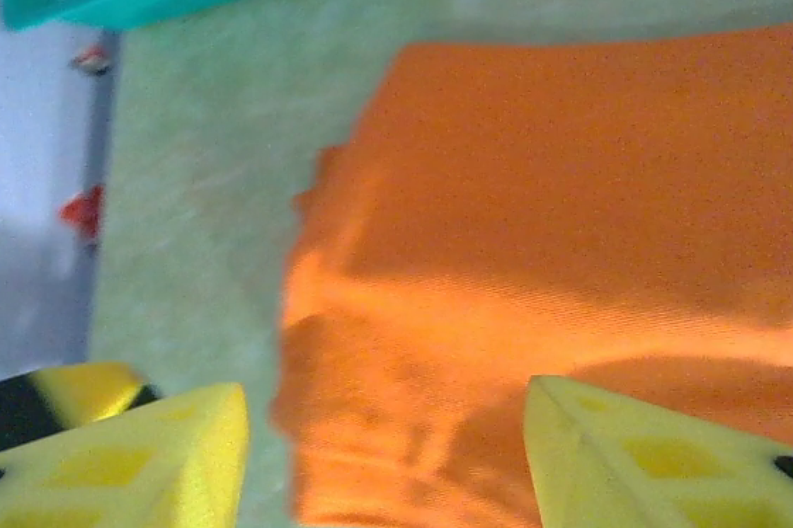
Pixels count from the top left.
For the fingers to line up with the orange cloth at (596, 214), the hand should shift 99 millimeters to the right.
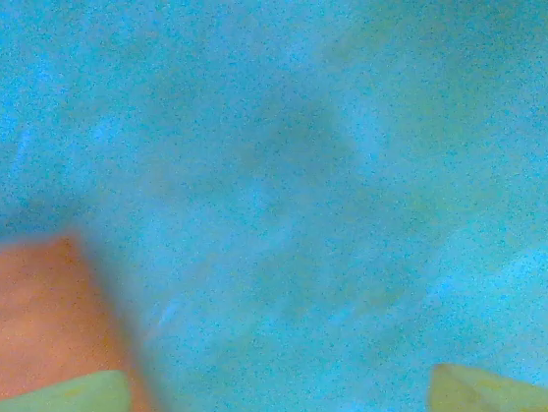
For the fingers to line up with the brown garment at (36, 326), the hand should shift 116 millimeters to the left.
